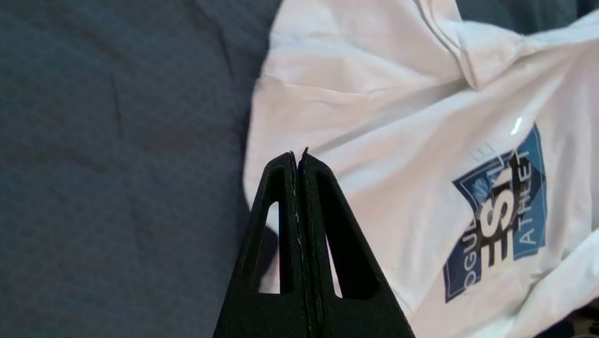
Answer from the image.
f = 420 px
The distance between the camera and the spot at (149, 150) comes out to 225 mm.
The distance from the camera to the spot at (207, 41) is 233 mm.
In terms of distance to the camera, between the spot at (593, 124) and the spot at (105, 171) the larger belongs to the spot at (593, 124).
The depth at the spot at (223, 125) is 239 mm.
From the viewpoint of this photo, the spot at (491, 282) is 371 mm away.
